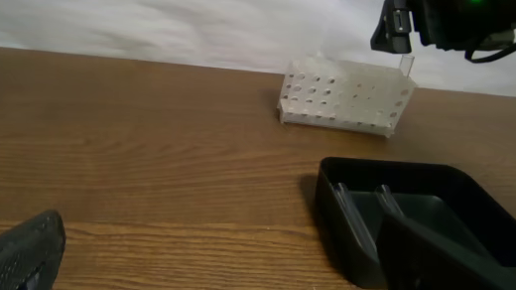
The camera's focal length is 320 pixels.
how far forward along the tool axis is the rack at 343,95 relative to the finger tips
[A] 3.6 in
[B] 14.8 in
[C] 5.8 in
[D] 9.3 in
B

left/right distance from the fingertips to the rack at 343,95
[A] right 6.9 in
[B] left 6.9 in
A

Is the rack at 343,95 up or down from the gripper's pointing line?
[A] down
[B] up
A

